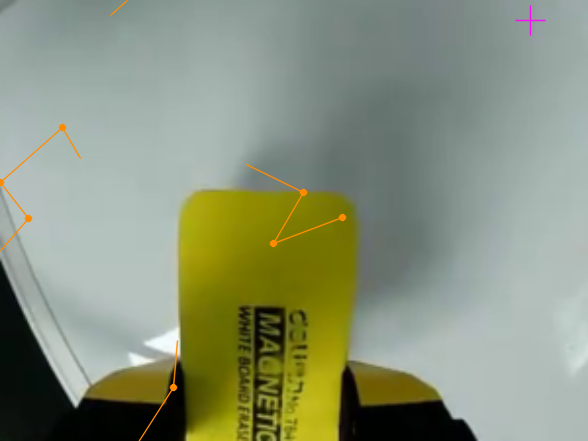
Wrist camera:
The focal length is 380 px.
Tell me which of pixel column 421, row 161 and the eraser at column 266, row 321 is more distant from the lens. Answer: Pixel column 421, row 161.
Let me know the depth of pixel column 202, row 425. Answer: About 3.5 inches.
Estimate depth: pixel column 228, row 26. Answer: About 6.8 inches.
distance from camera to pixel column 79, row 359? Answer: About 6.4 inches.
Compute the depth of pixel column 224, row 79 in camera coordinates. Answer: About 6.8 inches.
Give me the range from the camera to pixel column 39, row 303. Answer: About 6.4 inches.
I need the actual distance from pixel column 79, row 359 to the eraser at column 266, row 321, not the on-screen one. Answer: About 5.2 inches.
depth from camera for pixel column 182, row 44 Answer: About 6.8 inches.
